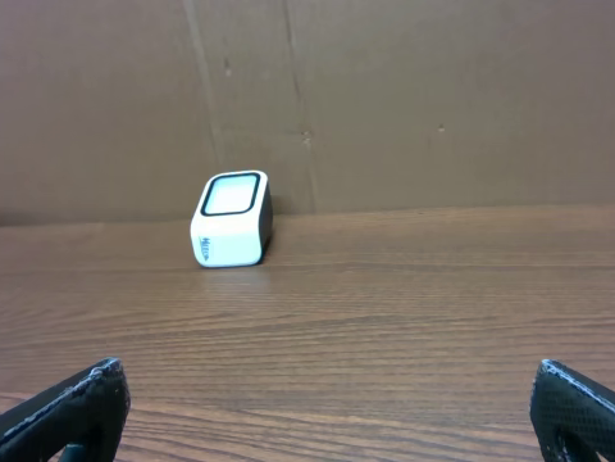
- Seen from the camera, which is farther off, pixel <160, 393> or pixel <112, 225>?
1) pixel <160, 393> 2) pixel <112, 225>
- 2
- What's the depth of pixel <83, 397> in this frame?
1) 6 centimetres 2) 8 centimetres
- 2
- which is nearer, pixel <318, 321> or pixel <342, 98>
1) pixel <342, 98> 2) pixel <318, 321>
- 2
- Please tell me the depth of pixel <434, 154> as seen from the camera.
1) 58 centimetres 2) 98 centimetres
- 1
